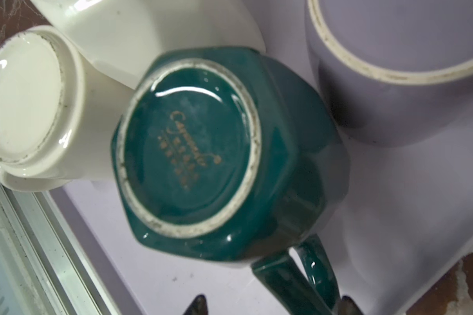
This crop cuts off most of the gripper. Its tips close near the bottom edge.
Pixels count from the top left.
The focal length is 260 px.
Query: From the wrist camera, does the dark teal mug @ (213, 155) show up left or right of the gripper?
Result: left
